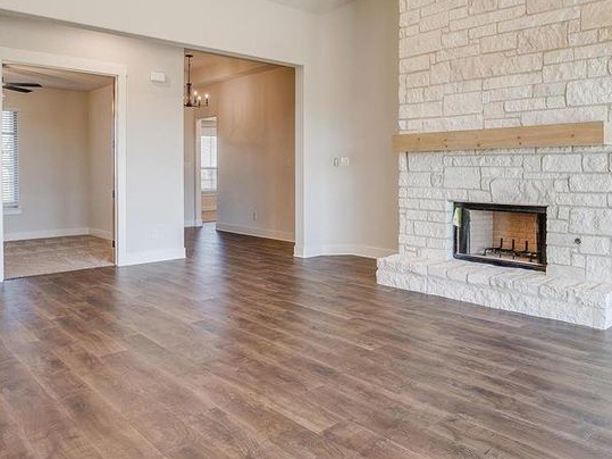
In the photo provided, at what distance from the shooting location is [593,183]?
3.65 meters

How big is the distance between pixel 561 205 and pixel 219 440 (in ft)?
10.00

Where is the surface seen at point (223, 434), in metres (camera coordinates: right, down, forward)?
(-0.34, 0.88, 2.36)

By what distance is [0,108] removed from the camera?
5.74m

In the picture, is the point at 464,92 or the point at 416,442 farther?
the point at 464,92

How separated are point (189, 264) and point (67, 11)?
122 inches

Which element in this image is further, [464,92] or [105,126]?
[105,126]

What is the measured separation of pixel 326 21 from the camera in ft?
22.0

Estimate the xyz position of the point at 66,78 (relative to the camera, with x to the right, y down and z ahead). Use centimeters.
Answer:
(-359, -231, 820)

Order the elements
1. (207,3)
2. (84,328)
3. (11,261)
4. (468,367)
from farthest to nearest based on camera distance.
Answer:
(11,261) > (207,3) > (84,328) > (468,367)

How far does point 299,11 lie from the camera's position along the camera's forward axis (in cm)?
646

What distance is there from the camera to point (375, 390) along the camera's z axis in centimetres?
270

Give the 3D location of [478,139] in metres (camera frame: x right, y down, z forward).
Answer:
(1.51, -0.79, 4.26)

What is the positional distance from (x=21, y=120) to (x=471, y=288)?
8001 mm

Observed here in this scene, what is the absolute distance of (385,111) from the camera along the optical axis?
6270 mm

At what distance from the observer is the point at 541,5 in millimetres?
3791

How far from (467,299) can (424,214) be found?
3.31ft

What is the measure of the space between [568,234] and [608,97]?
3.62 ft

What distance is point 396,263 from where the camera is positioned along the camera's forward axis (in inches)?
194

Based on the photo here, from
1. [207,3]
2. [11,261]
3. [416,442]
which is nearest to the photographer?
[416,442]

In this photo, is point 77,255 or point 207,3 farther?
point 77,255

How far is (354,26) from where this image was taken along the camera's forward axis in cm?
655

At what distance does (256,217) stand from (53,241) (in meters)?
3.16
